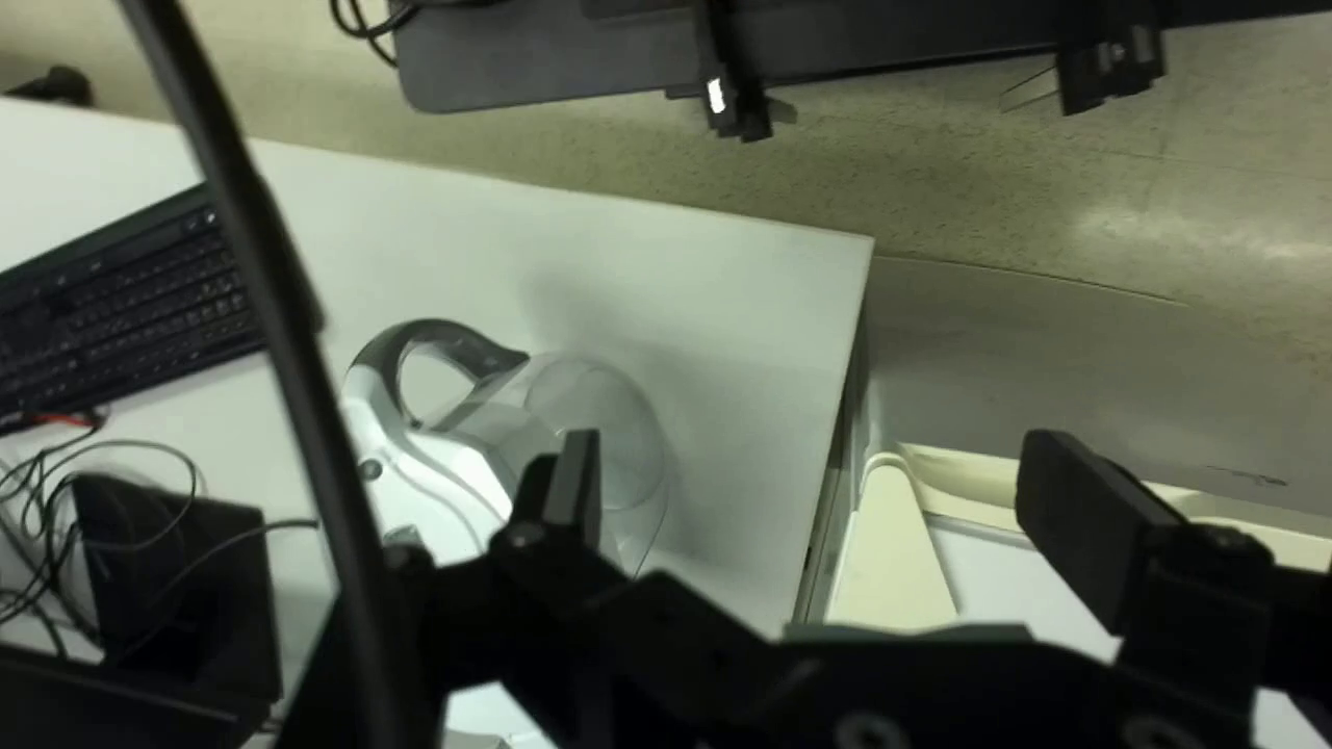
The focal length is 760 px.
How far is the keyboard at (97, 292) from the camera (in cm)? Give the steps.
Real size ~ 16.2 cm
Endpoints: (77, 239), (135, 393)
Apparent size = sqrt((135 - 77)**2 + (393 - 239)**2) = 165 px
Distance from the camera = focal length * real size / apparent size = 760 * 16.2 / 165 = 74.6 cm
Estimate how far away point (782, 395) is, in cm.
61.9
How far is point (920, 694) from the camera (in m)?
0.086
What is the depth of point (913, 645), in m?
0.095
